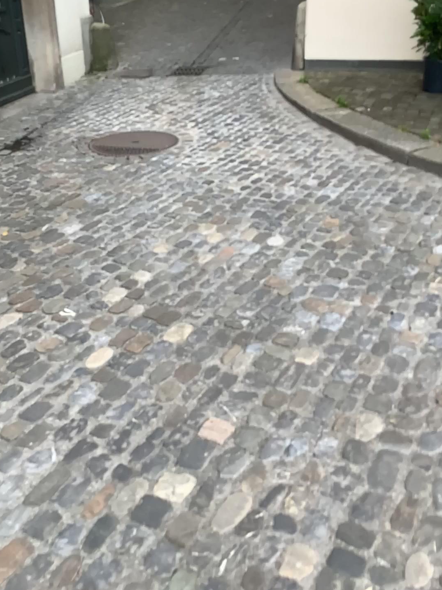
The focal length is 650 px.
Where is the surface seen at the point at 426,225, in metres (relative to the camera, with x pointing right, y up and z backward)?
(1.12, 0.38, -3.53)

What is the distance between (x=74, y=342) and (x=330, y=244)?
1.45 metres

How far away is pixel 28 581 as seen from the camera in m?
1.66

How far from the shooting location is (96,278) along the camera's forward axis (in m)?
3.05

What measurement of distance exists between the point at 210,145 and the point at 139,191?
993mm

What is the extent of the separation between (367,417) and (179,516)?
713 millimetres

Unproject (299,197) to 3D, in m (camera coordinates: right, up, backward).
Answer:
(0.48, 0.59, -3.90)

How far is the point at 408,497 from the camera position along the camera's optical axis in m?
1.85

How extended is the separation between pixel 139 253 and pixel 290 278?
794mm

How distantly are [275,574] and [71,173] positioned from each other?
11.2 ft

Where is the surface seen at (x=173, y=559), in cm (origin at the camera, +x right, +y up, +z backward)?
(-12, -67, -169)

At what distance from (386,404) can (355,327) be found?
1.62 feet

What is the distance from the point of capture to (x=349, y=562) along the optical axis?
5.52 feet

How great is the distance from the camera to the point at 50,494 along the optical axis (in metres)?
1.89

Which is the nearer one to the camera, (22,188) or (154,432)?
(154,432)

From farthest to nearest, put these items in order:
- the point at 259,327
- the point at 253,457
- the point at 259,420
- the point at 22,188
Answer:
1. the point at 22,188
2. the point at 259,327
3. the point at 259,420
4. the point at 253,457

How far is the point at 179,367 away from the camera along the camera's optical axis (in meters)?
2.42

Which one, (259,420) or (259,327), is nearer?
(259,420)

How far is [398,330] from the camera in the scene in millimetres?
2605

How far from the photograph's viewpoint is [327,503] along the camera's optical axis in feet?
6.05

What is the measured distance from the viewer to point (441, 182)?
4147 millimetres

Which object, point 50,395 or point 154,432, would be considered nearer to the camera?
point 154,432

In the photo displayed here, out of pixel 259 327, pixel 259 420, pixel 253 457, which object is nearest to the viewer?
pixel 253 457
